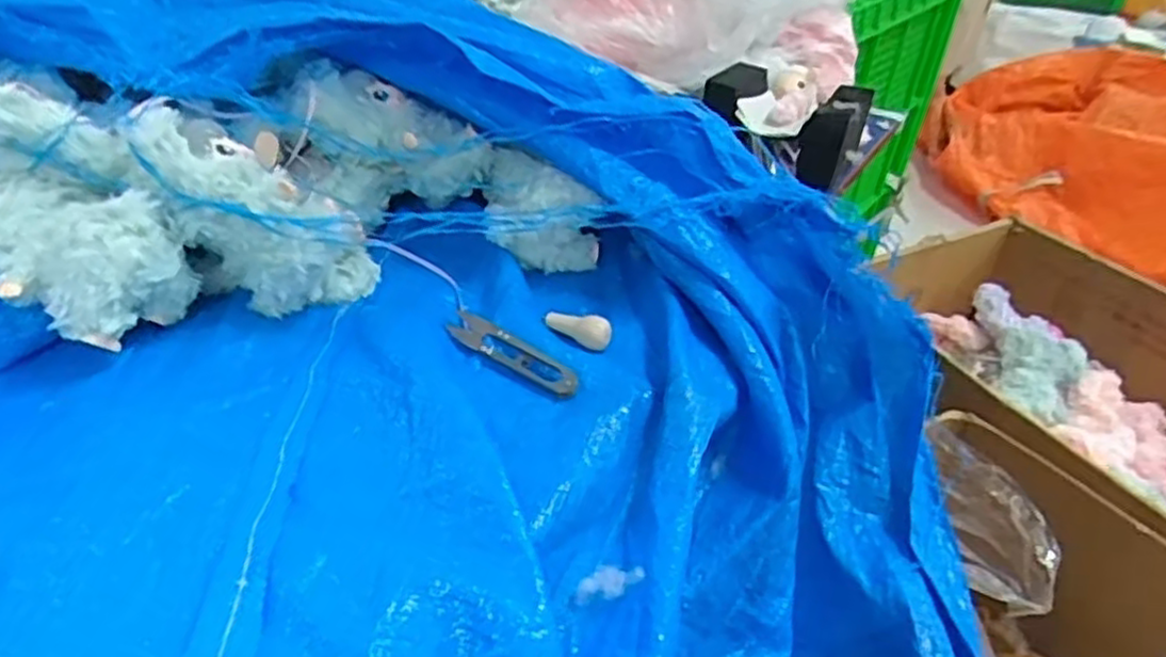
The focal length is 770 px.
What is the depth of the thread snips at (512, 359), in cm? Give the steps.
Edge pixels: (448, 324), (574, 393)
Actual size ≈ 9.5 cm
Size in the image = √((574 − 448)² + (393 − 324)²) = 144 px
Distance = focal length × actual size ÷ size in the image = 770 × 9.5 ÷ 144 = 50.8 cm
